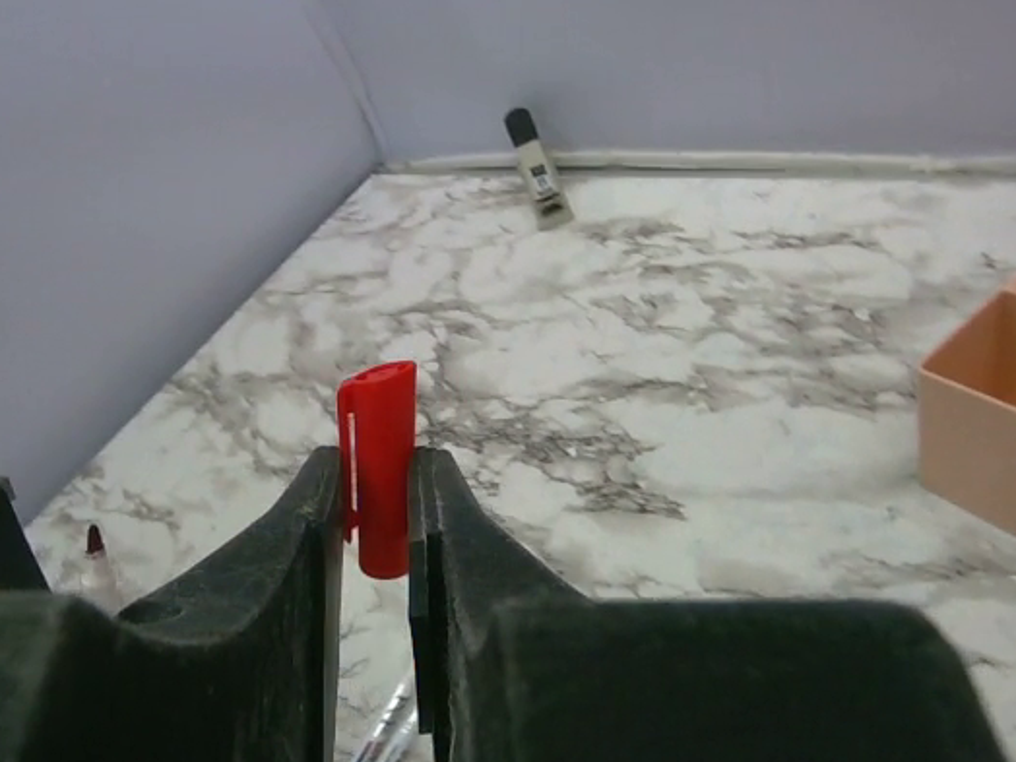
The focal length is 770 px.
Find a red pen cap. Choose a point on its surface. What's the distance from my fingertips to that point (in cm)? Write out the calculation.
Where the fingertips would meet: at (381, 462), depth ≈ 14.9 cm
Red pen cap: at (377, 402), depth ≈ 13.9 cm
Ahead = object depth - fingertip depth = 13.9 - 14.9 = -1.0 cm
Right of the fingertips ≈ 0.0 cm
Down from the fingertips ≈ -1.2 cm
Distance = sqrt(ahead^2 + right^2 + down^2) = sqrt((-1.0)^2 + 0.0^2 + (-1.2)^2) = 1.6 cm
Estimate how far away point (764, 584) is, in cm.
39.1
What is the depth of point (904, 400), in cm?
43.1
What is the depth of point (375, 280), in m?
0.761
